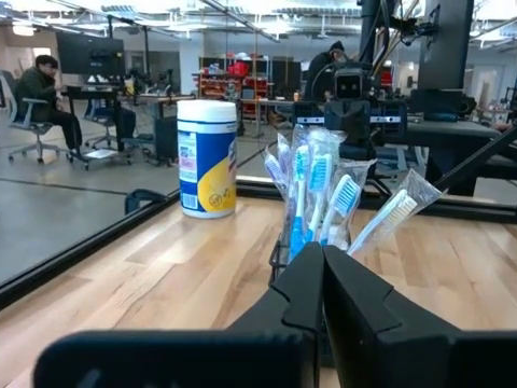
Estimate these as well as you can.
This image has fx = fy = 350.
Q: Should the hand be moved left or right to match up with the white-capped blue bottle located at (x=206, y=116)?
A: left
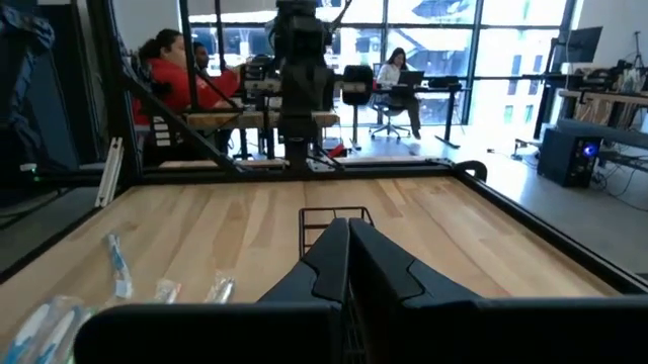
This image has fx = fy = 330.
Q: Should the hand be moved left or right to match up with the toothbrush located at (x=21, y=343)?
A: left
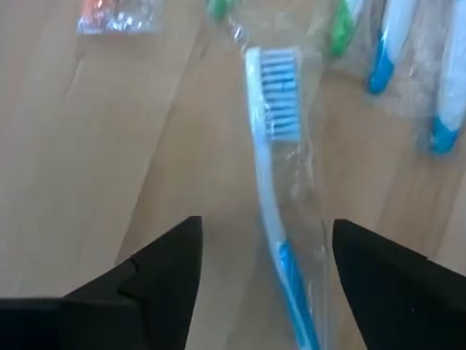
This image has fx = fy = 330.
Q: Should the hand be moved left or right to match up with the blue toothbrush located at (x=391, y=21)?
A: right
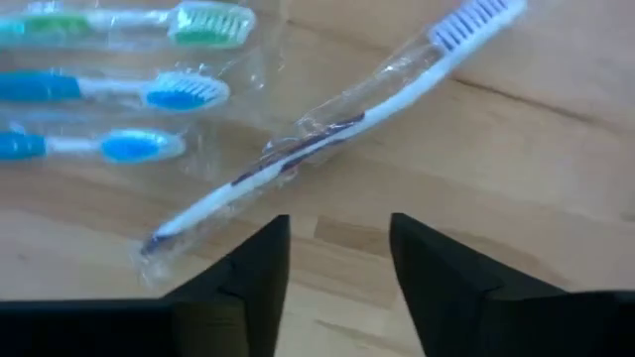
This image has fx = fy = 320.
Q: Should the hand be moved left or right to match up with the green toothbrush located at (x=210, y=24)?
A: left
